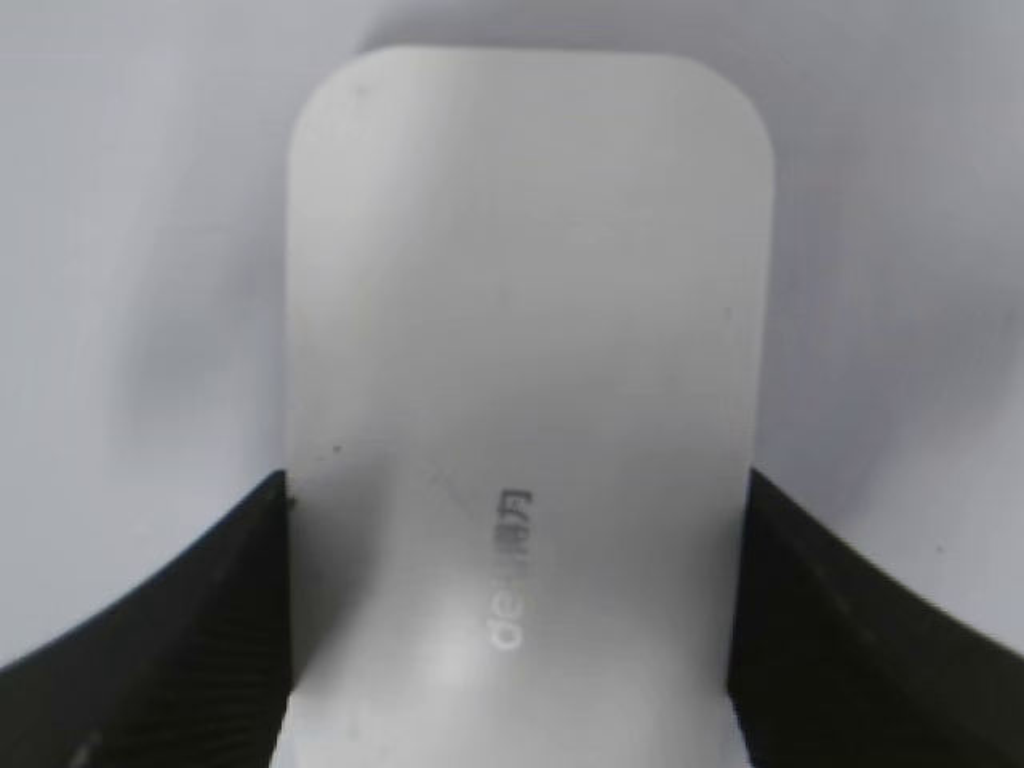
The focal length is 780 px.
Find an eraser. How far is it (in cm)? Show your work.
Pixel: (520, 354)
Opposite edges: (287, 406), (755, 410)
Apparent span = sqrt((755 - 287)**2 + (410 - 406)**2) = 468 px
True span ~ 6.0 cm
Distance from the camera = focal length * true span / apparent span = 780 * 6.0 / 468 = 10.0 cm
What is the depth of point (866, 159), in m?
0.136
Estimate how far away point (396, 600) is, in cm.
10.3
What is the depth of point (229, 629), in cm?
8.4
